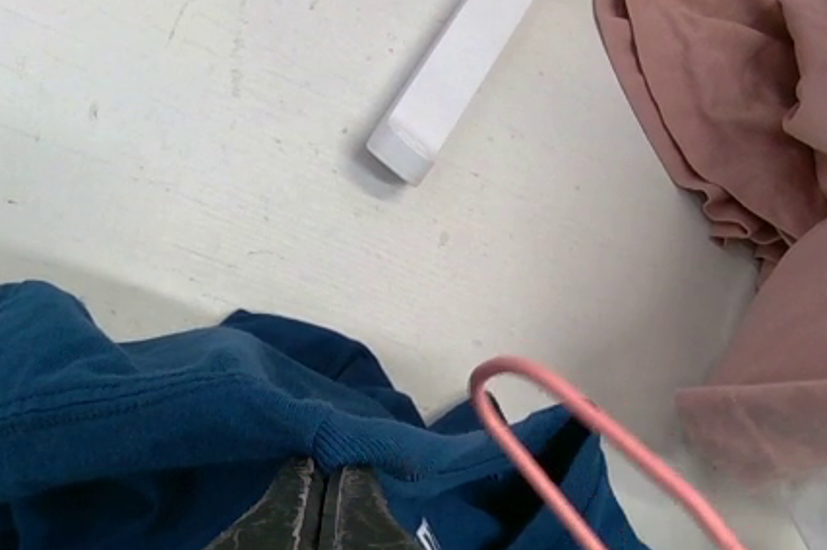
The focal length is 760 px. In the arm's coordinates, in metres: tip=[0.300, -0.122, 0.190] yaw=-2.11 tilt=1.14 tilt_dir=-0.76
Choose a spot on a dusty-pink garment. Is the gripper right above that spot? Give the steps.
Dusty-pink garment: at (826, 103)
Spot straight below the gripper: (165, 504)
Error right in the image ≈ 0.291 m
Error up in the image ≈ 0.197 m
Image right, in the arm's axes = (cos(yaw), sin(yaw)) = (cos(-2.11), sin(-2.11)) = (-0.513, -0.858)
Image up, in the arm's axes = (-sin(yaw), cos(yaw)) = (0.858, -0.513)
Move = error right × image right + error up × image up = 0.291 × (-0.513, -0.858) + 0.197 × (0.858, -0.513) = (0.020, -0.351) m
New position = tip + move = (0.300, -0.122) + (0.020, -0.351) = (0.320, -0.473) m
Distance to move = √(0.020² + (-0.351)²) = 0.352 m
Lined up (within 0.02 m)? 0.352 ≥ 0.02, so no
